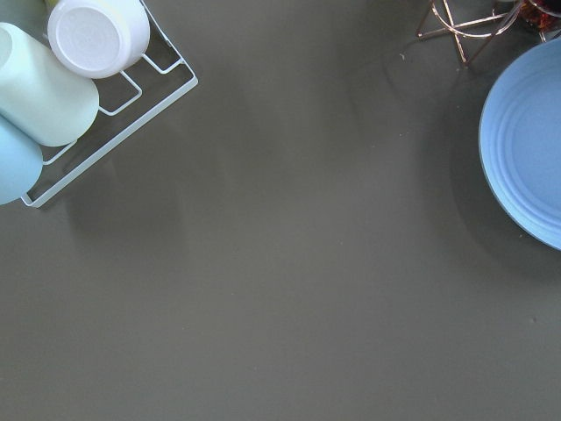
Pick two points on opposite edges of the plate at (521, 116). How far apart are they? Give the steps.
Real span ≈ 17.1 cm
Opposite edges: (520, 57), (520, 225)
Span in pixels = 225 - 57 = 168 px
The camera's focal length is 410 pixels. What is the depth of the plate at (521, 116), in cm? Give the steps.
Distance from the camera = focal length * real span / span in pixels = 410 * 17.1 / 168 = 41.7 cm
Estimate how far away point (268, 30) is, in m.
0.46
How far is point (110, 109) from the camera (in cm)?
45.6
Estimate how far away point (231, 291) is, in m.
0.43
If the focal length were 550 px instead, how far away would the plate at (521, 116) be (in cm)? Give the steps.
Distance from the camera = focal length * real span / span in pixels = 550 * 17.1 / 168 = 56.0 cm
